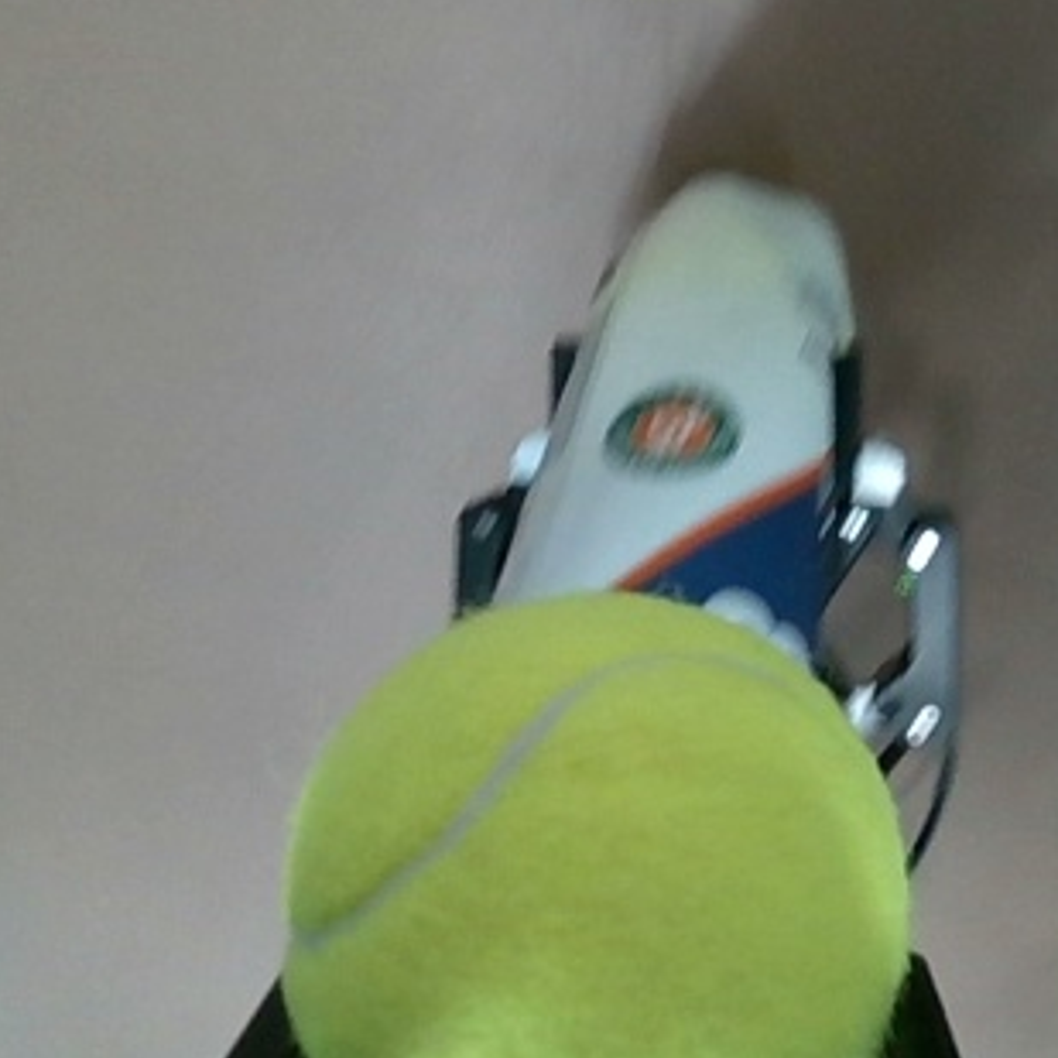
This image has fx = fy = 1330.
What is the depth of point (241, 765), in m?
0.68
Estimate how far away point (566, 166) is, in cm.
39.4
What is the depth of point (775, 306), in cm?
31.7
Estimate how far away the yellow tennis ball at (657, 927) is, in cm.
13.2
